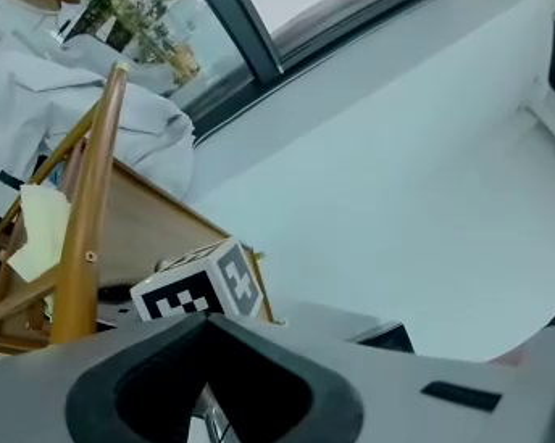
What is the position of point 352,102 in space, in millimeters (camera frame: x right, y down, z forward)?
(243, -352, 712)

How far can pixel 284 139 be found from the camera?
753mm

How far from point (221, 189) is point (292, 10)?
656 millimetres

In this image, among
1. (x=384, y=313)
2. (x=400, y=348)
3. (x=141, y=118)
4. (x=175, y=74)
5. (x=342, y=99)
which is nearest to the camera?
(x=141, y=118)

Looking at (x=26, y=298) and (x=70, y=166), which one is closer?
(x=26, y=298)

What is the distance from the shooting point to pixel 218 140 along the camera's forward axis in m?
0.838

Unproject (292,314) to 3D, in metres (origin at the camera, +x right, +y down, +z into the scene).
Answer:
(0.114, 0.597, 1.572)

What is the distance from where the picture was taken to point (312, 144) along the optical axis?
0.764 metres

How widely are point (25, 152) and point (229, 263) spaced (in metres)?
0.567

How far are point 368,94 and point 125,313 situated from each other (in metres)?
0.813

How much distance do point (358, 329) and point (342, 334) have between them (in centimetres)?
9.7

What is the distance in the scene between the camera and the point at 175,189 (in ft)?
2.188

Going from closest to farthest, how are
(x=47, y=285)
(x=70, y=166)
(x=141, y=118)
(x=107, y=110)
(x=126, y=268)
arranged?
(x=47, y=285) → (x=107, y=110) → (x=70, y=166) → (x=126, y=268) → (x=141, y=118)

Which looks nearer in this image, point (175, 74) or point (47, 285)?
point (47, 285)

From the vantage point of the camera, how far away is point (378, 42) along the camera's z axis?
29.02 inches

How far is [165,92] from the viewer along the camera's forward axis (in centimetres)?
85.3

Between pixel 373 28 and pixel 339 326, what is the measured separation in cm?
148.7

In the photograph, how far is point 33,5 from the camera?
1.473 ft

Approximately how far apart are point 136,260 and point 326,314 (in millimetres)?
1395

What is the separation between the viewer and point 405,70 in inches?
26.77

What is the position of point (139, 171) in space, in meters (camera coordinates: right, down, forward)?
(-0.357, -0.131, 0.559)

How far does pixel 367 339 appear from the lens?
107.7 cm

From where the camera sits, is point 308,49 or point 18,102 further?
point 308,49
